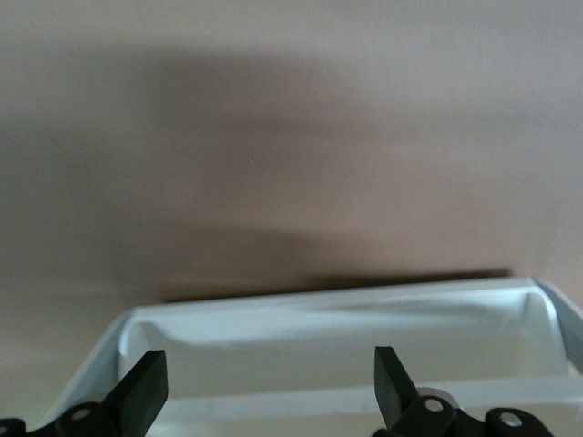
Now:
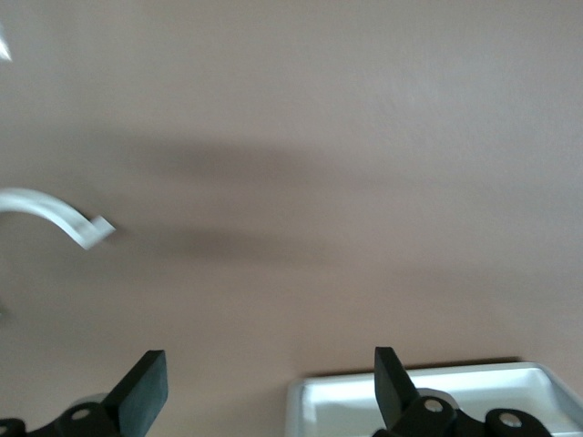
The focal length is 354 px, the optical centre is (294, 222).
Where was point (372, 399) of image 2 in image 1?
[245, 342]
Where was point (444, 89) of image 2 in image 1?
out of view
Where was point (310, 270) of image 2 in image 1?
[96, 110]
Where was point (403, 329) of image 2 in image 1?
[296, 224]
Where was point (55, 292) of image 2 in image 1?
out of view
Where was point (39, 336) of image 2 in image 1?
out of view
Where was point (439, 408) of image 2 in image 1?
on the gripper
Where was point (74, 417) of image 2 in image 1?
on the gripper
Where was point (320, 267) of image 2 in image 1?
[113, 101]
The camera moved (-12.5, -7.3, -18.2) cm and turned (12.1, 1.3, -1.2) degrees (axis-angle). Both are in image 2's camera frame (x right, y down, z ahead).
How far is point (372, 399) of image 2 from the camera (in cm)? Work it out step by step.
Same point in image 1: (245, 342)
Lens distortion: small
Corrected for the turn = (245, 342) rotated by (-12.1, -1.3, 1.2) degrees = (228, 433)
Disparity in x = 228 - 372 = -144 px
Pixels from centre = 228 - 294 = -66 px
Depth = (focal length × move right - pixels from centre × move ahead) / disparity = (354 × (-12.5) - (-66) × (-18.2)) / (-144) = (-4425 - 1201.2) / (-144) = -5626.2 / (-144) = 39.1 cm
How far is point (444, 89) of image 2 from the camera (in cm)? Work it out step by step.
Same point in image 1: out of view, so can't triangulate
Depth by eye ≈ 32.4 cm
